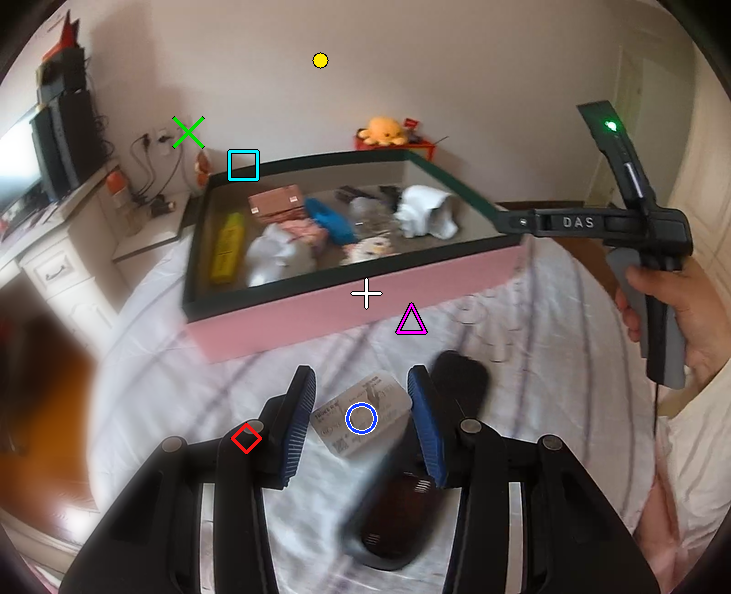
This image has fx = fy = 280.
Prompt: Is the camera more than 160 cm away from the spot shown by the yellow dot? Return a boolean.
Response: false

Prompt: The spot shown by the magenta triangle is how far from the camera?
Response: 21.9 cm

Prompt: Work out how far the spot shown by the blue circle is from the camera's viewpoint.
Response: 10.1 cm

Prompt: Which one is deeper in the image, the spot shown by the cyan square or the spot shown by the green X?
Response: the spot shown by the cyan square

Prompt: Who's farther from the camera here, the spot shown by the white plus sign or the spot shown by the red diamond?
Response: the spot shown by the white plus sign

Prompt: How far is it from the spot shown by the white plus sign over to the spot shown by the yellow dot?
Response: 121.1 cm

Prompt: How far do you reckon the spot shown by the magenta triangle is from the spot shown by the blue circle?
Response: 12.9 cm

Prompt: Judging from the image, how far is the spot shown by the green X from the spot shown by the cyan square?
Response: 30.7 cm

